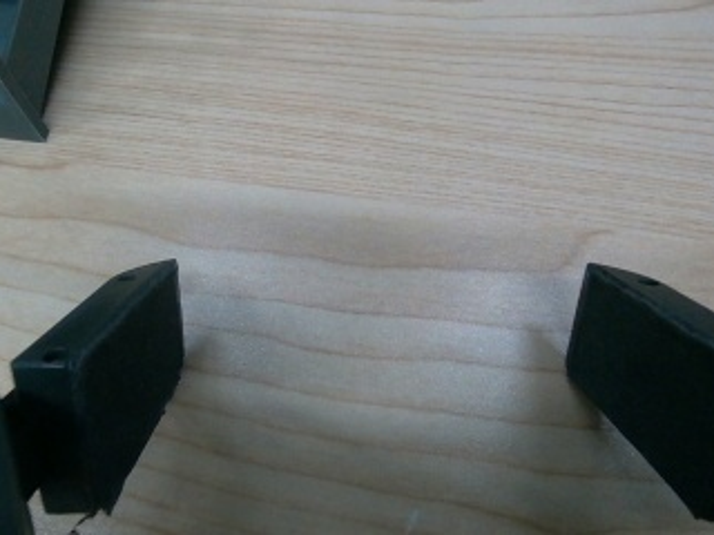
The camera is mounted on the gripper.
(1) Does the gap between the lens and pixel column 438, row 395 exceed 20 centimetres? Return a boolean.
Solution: false
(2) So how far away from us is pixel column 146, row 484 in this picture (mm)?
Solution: 89 millimetres
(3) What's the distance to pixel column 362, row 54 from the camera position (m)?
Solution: 0.144 metres
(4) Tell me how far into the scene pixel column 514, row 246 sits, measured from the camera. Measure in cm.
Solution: 11.6 centimetres
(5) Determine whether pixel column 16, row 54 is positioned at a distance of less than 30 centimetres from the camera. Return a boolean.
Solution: true
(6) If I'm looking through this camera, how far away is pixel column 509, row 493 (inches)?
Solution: 3.6 inches
